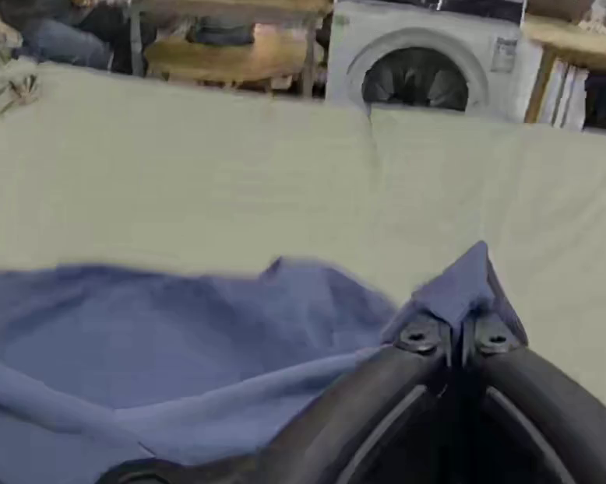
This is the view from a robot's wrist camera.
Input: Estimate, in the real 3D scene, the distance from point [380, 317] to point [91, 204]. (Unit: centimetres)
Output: 43.7 cm
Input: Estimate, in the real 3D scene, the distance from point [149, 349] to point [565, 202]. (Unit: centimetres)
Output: 63.1 cm
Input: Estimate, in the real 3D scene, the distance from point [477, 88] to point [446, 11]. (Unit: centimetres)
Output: 26.8 cm
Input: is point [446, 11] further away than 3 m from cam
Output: no
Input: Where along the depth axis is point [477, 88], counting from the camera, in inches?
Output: 48.1 in
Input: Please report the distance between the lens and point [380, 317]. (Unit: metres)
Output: 0.454 m
